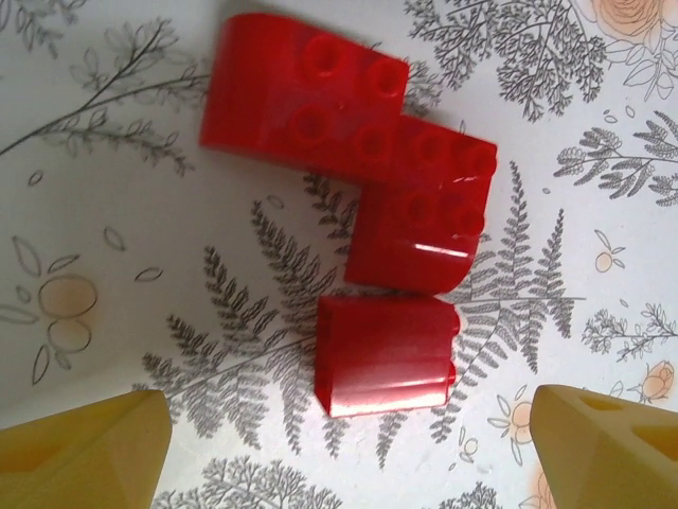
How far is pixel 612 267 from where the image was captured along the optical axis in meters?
0.16

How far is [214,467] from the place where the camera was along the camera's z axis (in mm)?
120

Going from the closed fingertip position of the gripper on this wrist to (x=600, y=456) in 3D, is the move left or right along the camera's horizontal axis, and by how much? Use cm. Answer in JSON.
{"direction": "right", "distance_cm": 4.2}

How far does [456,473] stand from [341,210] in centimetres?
10.4

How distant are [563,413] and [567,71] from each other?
0.397ft

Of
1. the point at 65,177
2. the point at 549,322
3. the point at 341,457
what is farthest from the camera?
the point at 549,322

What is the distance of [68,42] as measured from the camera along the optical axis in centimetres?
9.8

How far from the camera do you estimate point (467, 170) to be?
0.11 meters

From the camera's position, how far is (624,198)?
6.30 inches

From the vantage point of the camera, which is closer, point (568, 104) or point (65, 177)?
point (65, 177)

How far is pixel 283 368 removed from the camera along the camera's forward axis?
123mm

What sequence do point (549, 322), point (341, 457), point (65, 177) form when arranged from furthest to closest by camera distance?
point (549, 322) > point (341, 457) > point (65, 177)

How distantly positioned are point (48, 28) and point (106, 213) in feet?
0.15

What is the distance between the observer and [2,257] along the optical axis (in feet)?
0.32

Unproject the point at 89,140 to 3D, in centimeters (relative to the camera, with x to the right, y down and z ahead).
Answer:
(-6.3, -2.8, 10.1)

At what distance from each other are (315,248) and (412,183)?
34 mm

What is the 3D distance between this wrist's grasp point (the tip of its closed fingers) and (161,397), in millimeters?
42

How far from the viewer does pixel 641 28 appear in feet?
0.50

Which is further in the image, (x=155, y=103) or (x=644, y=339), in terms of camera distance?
(x=644, y=339)

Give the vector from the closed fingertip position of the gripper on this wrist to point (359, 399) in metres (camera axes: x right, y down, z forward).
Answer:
(0.003, 0.006, 0.022)

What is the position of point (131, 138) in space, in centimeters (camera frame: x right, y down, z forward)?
(-5.4, -3.0, 10.4)

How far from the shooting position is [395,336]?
11.6cm

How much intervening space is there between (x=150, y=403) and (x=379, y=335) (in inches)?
2.32

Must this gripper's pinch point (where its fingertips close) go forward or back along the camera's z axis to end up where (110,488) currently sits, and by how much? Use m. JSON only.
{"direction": "back", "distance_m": 0.021}

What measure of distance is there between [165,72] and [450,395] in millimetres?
132

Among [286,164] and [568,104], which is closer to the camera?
[286,164]

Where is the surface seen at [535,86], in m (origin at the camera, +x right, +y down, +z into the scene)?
(0.067, -0.058, 0.141)
